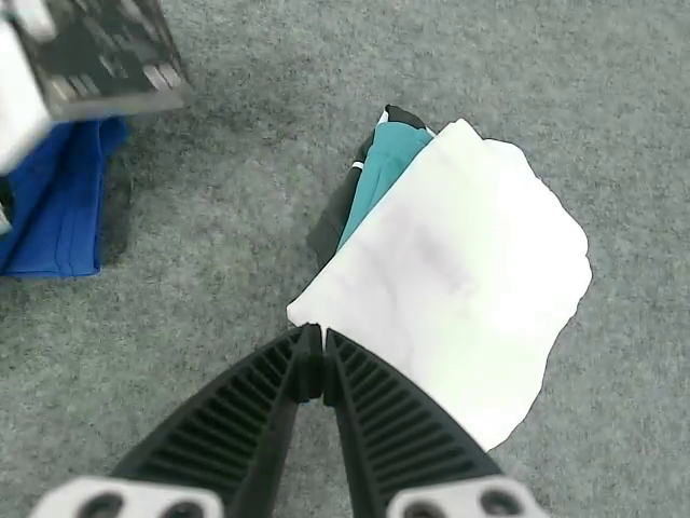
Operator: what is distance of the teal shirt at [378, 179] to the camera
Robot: about 12.4 in
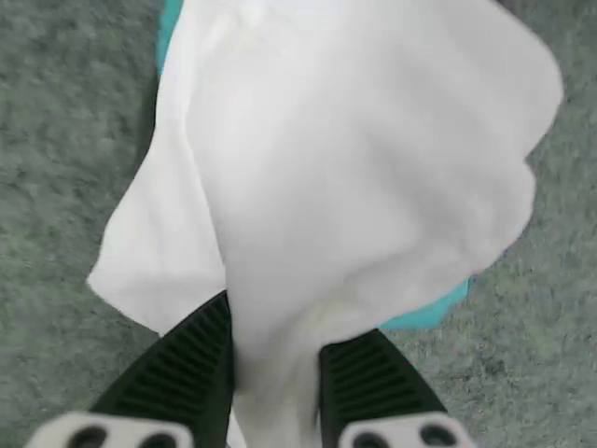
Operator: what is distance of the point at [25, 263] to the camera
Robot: about 9.1 in
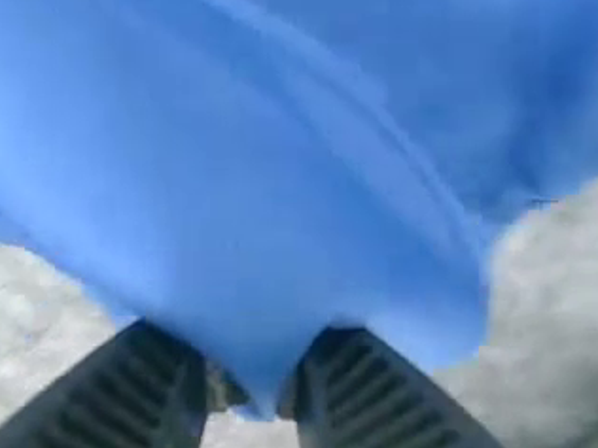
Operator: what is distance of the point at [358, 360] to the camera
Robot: about 4.6 in
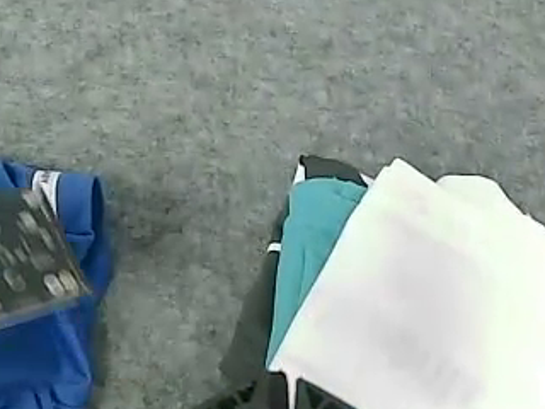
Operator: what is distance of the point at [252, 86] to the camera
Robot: about 16.4 in
